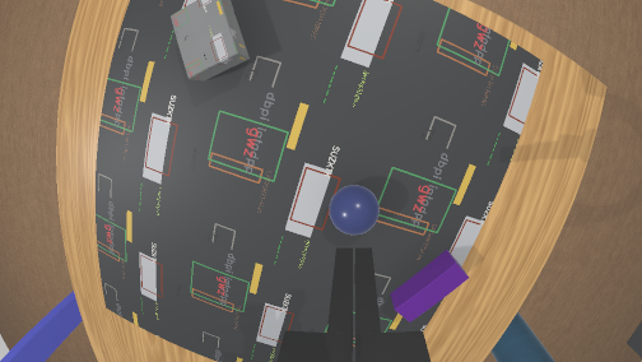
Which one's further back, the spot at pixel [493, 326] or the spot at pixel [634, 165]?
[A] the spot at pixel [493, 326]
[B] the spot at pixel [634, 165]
B
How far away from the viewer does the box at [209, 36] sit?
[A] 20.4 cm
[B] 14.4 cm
A
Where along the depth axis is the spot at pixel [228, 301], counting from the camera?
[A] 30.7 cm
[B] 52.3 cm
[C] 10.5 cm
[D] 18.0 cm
A
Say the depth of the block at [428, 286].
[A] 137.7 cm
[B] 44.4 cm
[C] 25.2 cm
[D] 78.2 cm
C
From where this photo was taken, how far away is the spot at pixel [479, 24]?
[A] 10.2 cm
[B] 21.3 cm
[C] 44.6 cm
B
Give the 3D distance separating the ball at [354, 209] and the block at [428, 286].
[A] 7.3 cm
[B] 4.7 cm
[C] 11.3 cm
C
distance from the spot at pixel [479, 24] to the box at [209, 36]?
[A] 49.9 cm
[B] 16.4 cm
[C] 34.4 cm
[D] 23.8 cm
D
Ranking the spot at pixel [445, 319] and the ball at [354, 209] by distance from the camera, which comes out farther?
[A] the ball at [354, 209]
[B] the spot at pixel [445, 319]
B
